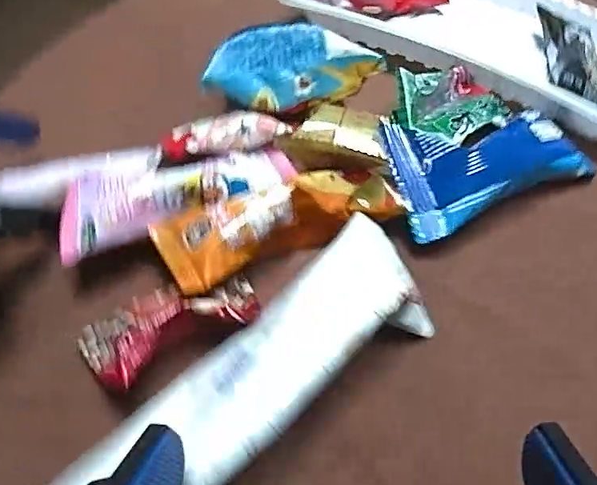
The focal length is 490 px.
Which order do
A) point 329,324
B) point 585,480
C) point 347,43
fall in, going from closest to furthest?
1. point 585,480
2. point 329,324
3. point 347,43

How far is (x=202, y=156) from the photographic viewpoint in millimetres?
218

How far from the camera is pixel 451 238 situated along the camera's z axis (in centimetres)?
21.1

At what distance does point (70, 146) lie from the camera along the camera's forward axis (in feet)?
0.924

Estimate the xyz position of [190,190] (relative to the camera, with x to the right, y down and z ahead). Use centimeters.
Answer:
(-4.6, -2.2, 20.3)

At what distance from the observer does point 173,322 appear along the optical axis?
0.181m

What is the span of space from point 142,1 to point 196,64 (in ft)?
0.519

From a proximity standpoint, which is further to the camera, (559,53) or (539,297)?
(559,53)

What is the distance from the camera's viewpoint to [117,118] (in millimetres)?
295

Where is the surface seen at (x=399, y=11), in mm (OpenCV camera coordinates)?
(76, -186, 357)

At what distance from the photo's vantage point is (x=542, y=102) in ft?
0.871

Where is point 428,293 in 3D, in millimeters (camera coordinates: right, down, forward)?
(52, 20, 193)

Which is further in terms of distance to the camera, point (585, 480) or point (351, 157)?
point (351, 157)

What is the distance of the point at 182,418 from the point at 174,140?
129 millimetres

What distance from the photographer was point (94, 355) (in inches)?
6.78

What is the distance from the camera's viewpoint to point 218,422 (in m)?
0.144

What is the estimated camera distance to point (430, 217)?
0.206 metres

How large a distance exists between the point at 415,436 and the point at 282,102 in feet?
0.551

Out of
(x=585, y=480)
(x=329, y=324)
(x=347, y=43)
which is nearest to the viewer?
(x=585, y=480)

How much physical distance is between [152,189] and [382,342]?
113mm

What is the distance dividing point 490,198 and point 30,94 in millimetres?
331

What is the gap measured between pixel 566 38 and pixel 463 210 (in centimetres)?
20.4
